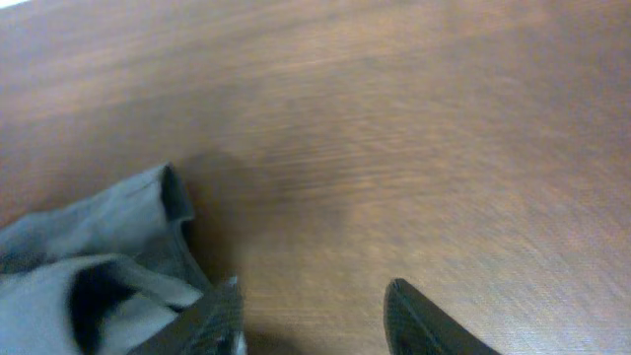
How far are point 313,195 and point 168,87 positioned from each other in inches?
6.22

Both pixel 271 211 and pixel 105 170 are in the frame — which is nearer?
pixel 271 211

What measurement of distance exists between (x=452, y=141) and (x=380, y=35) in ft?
0.307

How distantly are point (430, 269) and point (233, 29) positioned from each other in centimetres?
23.5

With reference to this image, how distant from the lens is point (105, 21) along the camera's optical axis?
1.002ft

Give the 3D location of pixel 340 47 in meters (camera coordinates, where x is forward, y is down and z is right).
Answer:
(0.235, -0.095, 0.021)

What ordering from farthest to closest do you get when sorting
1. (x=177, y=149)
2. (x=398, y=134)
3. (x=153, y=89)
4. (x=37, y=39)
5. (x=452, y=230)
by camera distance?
(x=37, y=39) > (x=153, y=89) > (x=177, y=149) > (x=398, y=134) > (x=452, y=230)

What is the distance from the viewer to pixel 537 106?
0.191 metres

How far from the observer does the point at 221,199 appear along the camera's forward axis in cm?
22.6

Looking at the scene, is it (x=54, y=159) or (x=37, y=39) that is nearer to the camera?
(x=54, y=159)

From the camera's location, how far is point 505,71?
0.662ft

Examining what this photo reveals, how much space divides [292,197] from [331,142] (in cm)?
4.6

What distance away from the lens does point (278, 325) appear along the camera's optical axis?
0.193 m

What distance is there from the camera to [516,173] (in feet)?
0.605

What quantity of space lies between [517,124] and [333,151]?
4.43 inches

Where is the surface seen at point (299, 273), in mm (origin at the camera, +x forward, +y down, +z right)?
(199, 60, -8)

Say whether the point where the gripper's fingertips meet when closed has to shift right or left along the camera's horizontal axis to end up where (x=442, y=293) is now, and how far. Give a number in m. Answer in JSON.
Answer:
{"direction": "right", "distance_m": 0.072}

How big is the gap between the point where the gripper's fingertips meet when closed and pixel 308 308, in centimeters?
10.7

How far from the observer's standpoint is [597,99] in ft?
0.605

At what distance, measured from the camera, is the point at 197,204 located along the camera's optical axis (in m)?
0.229

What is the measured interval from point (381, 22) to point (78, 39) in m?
0.288

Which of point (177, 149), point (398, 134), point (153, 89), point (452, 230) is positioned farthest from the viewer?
point (153, 89)

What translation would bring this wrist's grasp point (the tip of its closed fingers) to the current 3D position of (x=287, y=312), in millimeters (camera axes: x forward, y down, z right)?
(100, 48, -15)

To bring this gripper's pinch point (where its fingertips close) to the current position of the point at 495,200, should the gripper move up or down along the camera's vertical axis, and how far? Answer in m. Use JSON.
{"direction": "up", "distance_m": 0.021}

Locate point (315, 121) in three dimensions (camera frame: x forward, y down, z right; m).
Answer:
(0.224, -0.038, 0.002)

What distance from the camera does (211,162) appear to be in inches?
9.28
